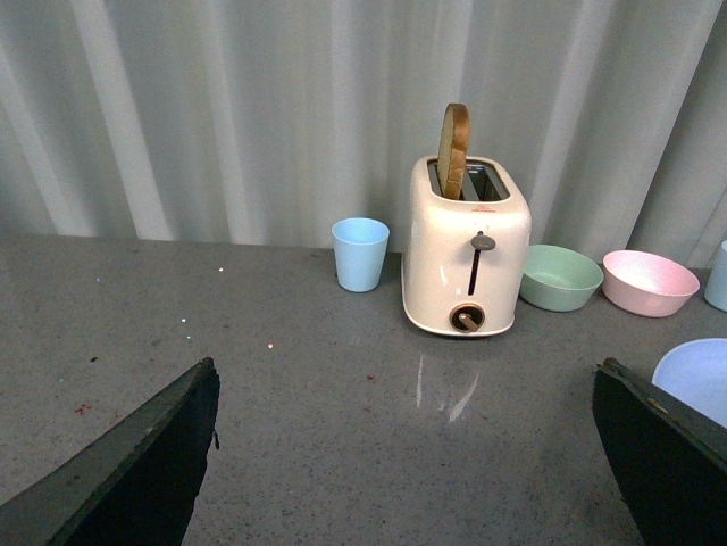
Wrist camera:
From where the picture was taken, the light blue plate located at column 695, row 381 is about 44.6 centimeters away.
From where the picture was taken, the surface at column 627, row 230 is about 68.8 centimeters away.
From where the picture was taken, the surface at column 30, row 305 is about 58.0 centimeters away.
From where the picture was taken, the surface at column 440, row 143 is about 58.3 centimeters away.
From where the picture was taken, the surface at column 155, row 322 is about 56.0 centimeters away.
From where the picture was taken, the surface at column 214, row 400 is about 9.8 centimeters away.
